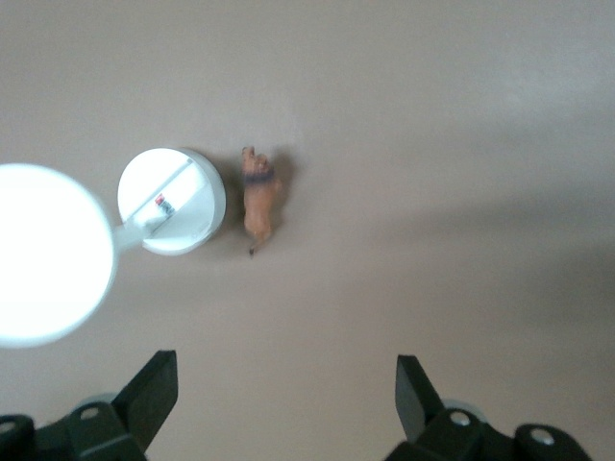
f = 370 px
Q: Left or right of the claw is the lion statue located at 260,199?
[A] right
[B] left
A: B
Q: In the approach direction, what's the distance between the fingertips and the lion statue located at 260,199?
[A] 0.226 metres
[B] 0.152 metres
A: A
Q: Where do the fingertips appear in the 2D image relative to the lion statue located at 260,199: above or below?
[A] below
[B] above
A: A
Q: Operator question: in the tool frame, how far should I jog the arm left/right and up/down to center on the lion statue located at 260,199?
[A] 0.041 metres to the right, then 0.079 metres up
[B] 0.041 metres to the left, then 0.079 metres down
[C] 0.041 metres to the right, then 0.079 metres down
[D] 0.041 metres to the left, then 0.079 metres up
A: D
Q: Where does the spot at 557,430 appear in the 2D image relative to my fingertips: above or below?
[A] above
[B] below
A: B
